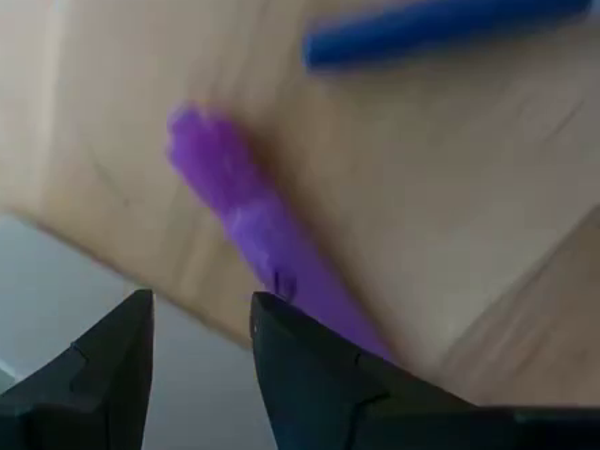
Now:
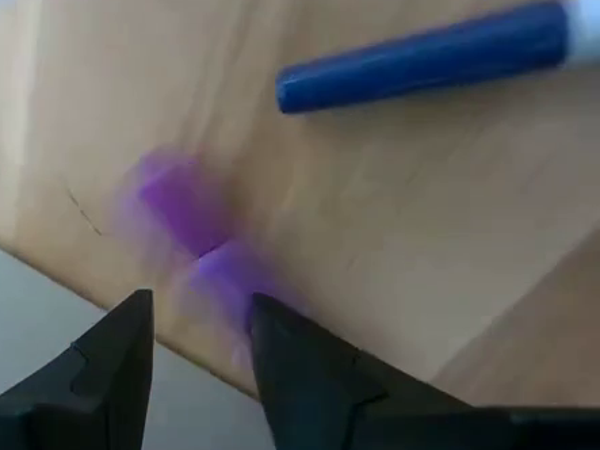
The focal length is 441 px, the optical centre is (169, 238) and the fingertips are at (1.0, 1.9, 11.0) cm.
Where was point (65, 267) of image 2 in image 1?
[92, 238]
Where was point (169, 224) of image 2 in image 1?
[198, 185]
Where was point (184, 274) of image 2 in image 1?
[212, 237]
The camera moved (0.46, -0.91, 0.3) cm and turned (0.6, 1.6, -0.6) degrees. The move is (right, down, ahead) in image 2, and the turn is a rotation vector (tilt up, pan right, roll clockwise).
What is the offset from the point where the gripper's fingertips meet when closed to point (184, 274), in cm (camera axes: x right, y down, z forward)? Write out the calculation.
Same point in image 1: (212, 237)
Lens distortion: small
Without the rotation = (212, 237) rotated by (-0.6, -1.6, 0.6) degrees = (200, 242)
Parallax in y = 242 − 274 = -32 px
Pixels from centre = 242 − 238 = 4 px
Depth = (focal length × move down − pixels from centre × move ahead) ÷ parallax = (441 × (-0.91) − 4 × 0.3) ÷ (-32) = (-401.31 − 1.2) ÷ (-32) = -402.51 ÷ (-32) = 12.6 cm
Right of the camera = (x − centre x) × depth ÷ focal length = (184 − 169) × 12.6 ÷ 441 = 0.4 cm
Down from the camera = (y − centre y) × depth ÷ focal length = (274 − 238) × 12.6 ÷ 441 = 1.0 cm
From the fingertips = (right, down, depth) − fingertips = (0.4, 1.0, 12.6) − (1.0, 1.9, 11.0) = (-0.6, -0.9, 1.6) cm
Between the fingers? no
